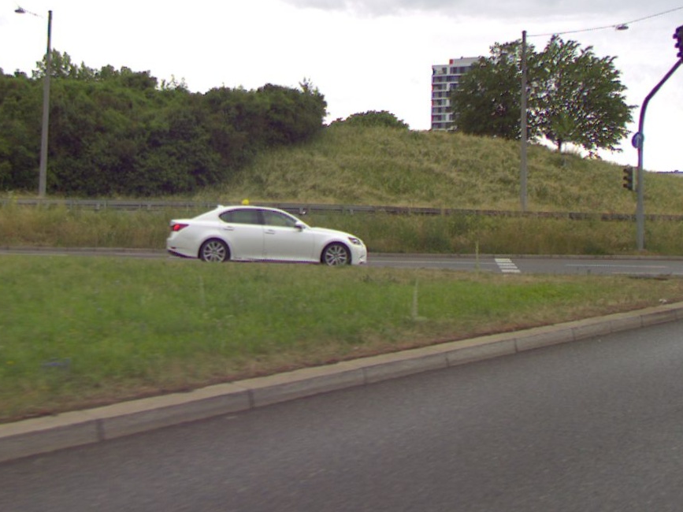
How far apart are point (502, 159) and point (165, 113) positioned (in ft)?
77.9

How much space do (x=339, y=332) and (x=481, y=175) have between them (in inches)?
1820

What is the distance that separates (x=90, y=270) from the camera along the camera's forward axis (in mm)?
12289

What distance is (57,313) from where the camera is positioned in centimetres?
777

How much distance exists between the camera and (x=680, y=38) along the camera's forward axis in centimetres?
2415

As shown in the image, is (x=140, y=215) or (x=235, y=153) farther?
(x=235, y=153)

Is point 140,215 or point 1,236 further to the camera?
point 140,215

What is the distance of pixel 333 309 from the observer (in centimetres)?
957

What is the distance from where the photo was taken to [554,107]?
70654 mm

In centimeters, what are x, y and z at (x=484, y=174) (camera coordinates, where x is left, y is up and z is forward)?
(-920, 530, 5445)

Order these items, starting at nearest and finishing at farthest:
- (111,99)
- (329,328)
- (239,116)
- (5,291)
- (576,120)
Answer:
(329,328) < (5,291) < (111,99) < (239,116) < (576,120)

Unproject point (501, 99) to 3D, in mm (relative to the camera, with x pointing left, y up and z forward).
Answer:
(-13007, 12603, 68047)

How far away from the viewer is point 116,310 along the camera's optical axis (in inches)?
332

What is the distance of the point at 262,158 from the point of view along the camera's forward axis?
167ft

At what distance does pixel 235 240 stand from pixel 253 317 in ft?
30.4

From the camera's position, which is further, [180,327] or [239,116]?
[239,116]

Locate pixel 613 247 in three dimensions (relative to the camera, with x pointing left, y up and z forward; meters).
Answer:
(-9.29, 0.34, 29.72)

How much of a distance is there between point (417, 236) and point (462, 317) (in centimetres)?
1913

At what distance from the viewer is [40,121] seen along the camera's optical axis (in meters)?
42.3

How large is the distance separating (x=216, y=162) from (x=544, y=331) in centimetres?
3932

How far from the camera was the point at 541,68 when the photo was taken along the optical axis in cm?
6816

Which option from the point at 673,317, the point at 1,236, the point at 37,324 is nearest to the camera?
the point at 37,324

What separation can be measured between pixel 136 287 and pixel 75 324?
8.69 feet
